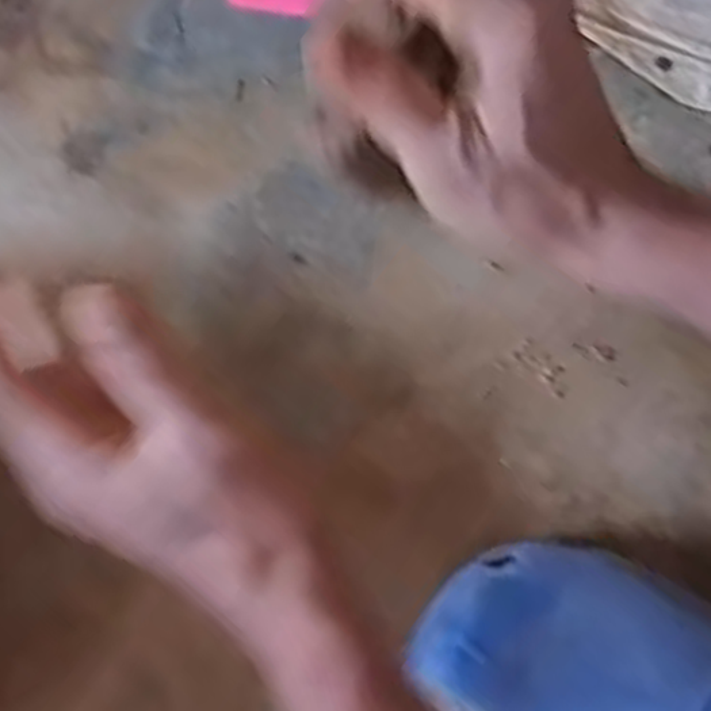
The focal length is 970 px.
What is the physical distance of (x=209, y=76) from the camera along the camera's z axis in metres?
0.56

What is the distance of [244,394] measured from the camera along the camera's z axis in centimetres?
53.9

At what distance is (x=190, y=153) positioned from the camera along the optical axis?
1.808ft

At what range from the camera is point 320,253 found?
55.7 centimetres

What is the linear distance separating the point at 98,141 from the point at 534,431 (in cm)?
29.3

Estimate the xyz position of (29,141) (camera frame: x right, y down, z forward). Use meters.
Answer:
(-0.191, -0.125, 0.537)

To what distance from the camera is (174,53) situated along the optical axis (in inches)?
21.85

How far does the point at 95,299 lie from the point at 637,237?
0.618ft

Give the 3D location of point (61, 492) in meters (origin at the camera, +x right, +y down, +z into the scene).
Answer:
(-0.101, 0.046, 0.330)

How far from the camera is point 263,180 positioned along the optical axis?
21.81 inches

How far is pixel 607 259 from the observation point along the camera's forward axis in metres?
0.36

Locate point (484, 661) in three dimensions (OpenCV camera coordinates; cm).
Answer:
(5.5, 13.9, 49.9)

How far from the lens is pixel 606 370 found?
0.57m

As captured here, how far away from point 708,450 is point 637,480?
0.04 metres

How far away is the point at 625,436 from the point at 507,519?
80 mm

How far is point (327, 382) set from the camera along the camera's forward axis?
21.76 inches

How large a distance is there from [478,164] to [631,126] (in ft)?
0.95

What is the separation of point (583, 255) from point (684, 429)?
24.7 centimetres
